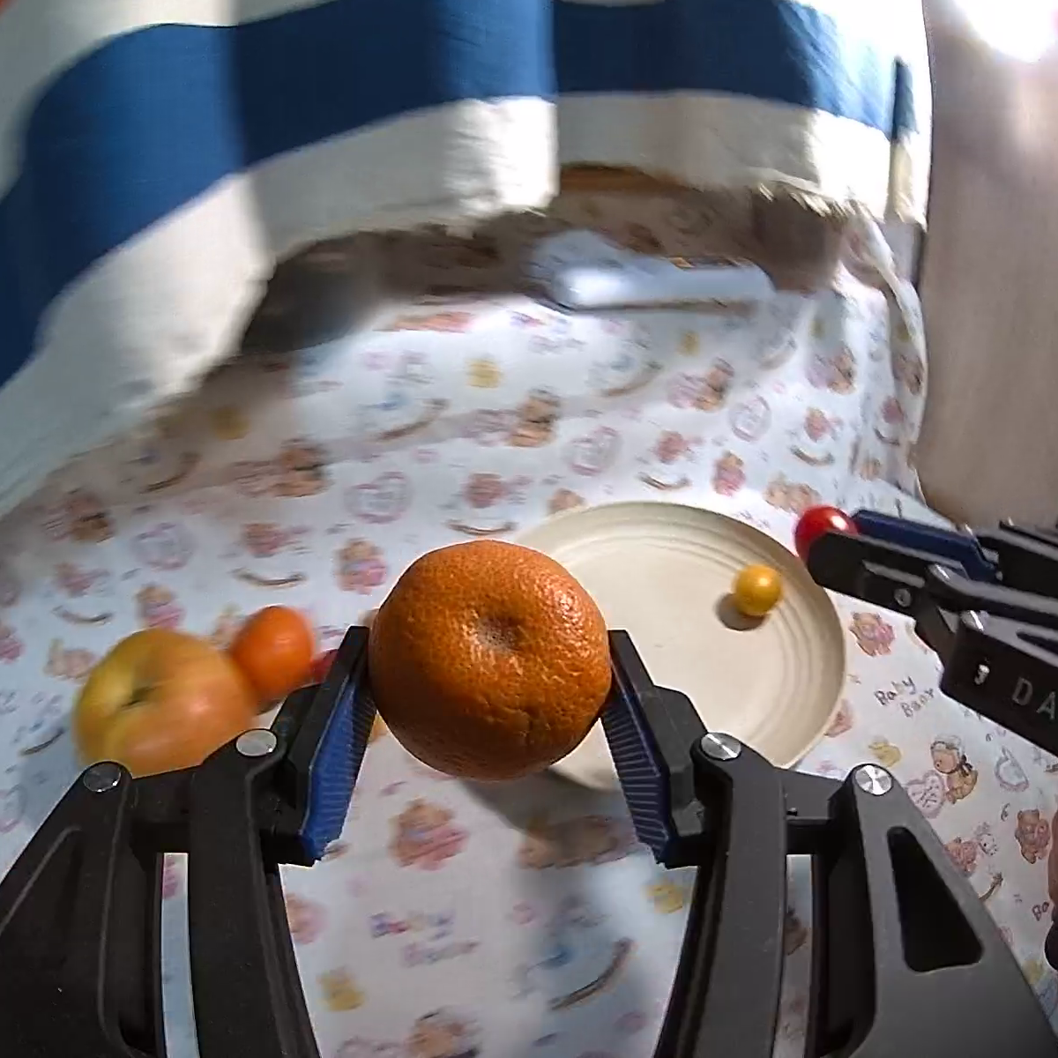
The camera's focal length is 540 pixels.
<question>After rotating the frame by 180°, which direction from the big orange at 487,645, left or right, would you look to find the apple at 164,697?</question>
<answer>right</answer>
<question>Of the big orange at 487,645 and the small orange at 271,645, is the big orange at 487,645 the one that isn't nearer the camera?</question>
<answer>no</answer>
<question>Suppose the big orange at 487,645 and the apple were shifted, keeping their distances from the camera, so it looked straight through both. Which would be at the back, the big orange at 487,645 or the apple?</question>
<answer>the apple</answer>
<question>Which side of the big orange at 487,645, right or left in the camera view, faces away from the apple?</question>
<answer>right</answer>
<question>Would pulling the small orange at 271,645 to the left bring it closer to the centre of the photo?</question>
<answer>no</answer>
